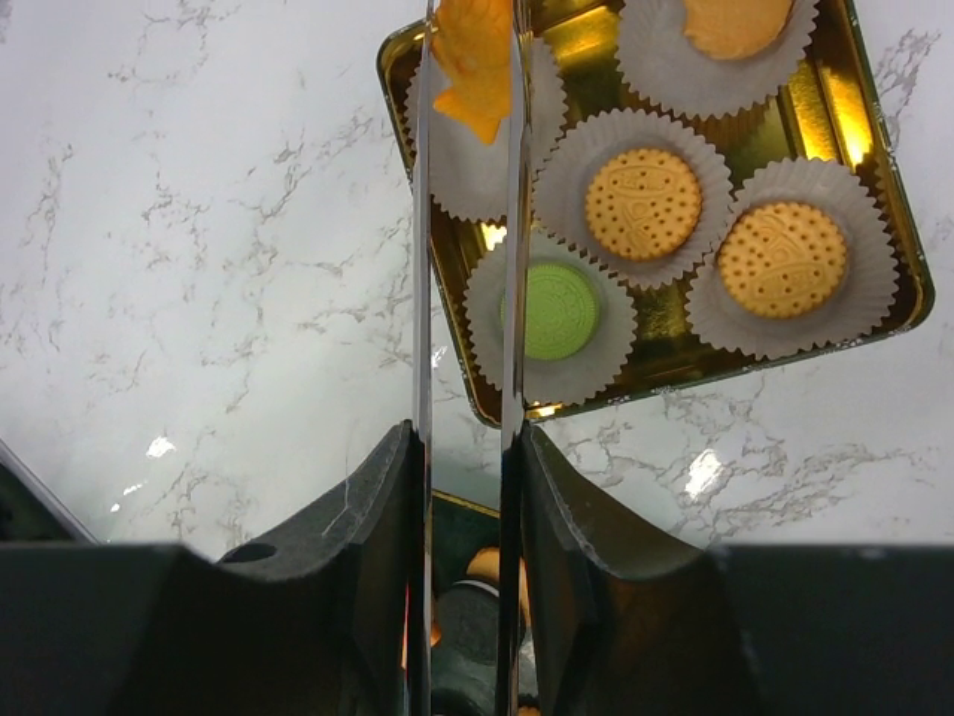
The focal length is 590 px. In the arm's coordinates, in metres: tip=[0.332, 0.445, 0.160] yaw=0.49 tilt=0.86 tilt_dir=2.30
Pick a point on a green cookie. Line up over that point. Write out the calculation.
Green cookie: pixel (561, 297)
Spot straight below the gripper: (537, 396)
Error right in the image ≈ 0.009 m
Error up in the image ≈ 0.044 m
Image right, in the arm's axes = (cos(yaw), sin(yaw)) = (cos(0.49), sin(0.49)) = (0.882, 0.471)
Image up, in the arm's axes = (-sin(yaw), cos(yaw)) = (-0.471, 0.882)
Move = error right · image right + error up · image up = 0.009 · (0.882, 0.471) + 0.044 · (-0.471, 0.882) = (-0.013, 0.043) m
Target = tip + move = (0.332, 0.445) + (-0.013, 0.043) = (0.319, 0.488) m
Distance to move = √((-0.013)² + 0.043²) = 0.045 m
Lined up before moving (within 0.02 m)? 0.045 ≥ 0.02, so no
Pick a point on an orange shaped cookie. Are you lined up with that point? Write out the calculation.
Orange shaped cookie: pixel (723, 29)
Spot straight below the gripper: (537, 396)
Error right in the image ≈ 0.076 m
Error up in the image ≈ 0.150 m
Image right, in the arm's axes = (cos(yaw), sin(yaw)) = (cos(0.49), sin(0.49)) = (0.882, 0.471)
Image up, in the arm's axes = (-sin(yaw), cos(yaw)) = (-0.471, 0.882)
Move = error right · image right + error up · image up = 0.076 · (0.882, 0.471) + 0.150 · (-0.471, 0.882) = (-0.004, 0.168) m
Target = tip + move = (0.332, 0.445) + (-0.004, 0.168) = (0.328, 0.613) m
Distance to move = √((-0.004)² + 0.168²) = 0.168 m
Lined up (within 0.02 m)? 0.168 ≥ 0.02, so no
